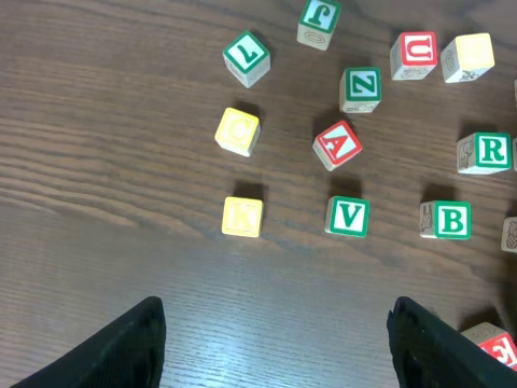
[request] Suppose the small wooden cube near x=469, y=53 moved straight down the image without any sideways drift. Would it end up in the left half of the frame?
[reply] no
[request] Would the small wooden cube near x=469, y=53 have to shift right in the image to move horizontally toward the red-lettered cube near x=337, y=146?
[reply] no
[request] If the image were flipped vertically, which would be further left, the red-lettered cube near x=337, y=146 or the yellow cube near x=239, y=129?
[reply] the yellow cube
